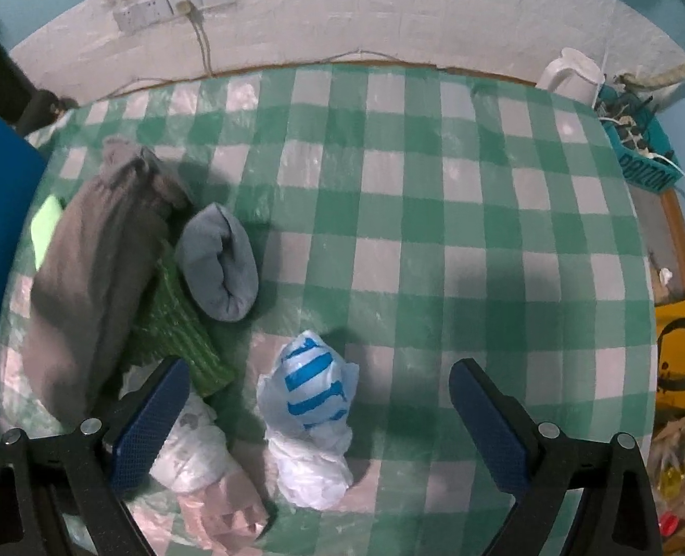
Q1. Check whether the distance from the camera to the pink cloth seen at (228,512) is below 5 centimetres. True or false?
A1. false

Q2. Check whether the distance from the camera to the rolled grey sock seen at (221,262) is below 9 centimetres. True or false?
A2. false

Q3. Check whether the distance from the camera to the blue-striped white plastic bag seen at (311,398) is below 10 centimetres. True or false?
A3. false

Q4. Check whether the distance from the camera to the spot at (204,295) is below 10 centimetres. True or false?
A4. false

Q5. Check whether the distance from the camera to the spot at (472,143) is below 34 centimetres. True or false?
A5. true

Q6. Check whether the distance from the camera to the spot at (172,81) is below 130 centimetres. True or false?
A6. true

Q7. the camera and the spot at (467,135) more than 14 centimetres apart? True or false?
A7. true

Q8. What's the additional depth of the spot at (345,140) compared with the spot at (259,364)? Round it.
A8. 4 centimetres

